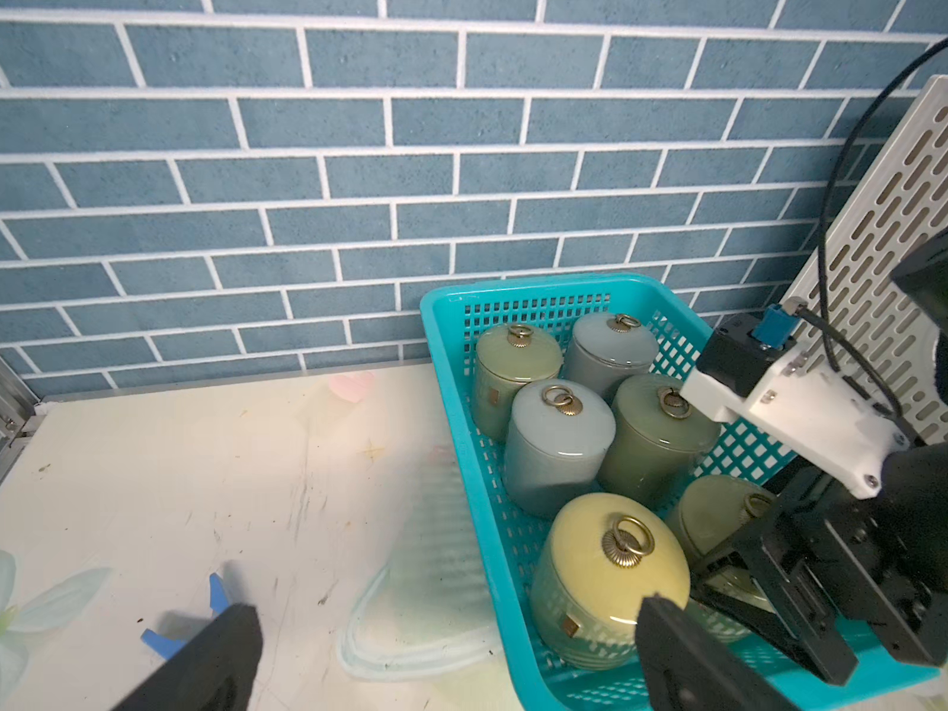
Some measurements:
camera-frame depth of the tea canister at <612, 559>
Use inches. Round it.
9
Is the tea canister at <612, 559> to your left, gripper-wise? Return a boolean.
False
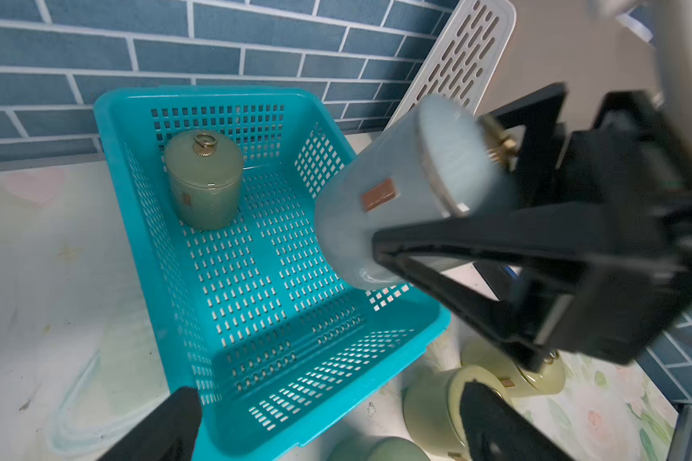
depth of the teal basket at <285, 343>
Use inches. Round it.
13
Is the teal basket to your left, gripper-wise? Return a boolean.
True
